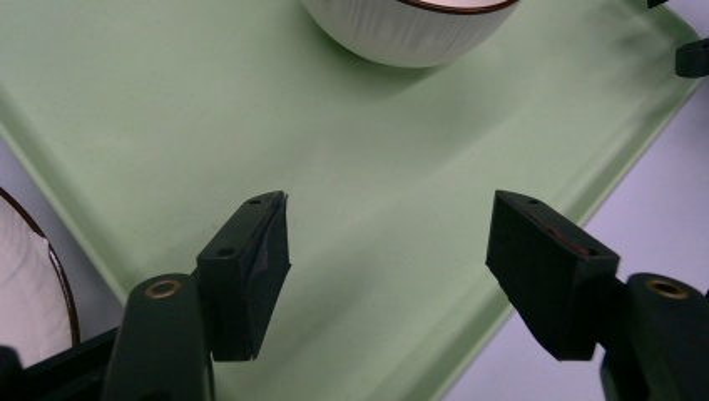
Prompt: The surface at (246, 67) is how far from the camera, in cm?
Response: About 17.9 centimeters

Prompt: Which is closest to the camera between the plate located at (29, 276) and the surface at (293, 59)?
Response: The plate located at (29, 276)

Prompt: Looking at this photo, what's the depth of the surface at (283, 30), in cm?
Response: About 19.3 centimeters

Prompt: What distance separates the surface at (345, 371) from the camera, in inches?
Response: About 5.5 inches

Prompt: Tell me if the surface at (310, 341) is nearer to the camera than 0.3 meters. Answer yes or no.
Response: Yes

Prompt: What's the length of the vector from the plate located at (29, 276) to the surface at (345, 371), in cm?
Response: About 11.3 centimeters

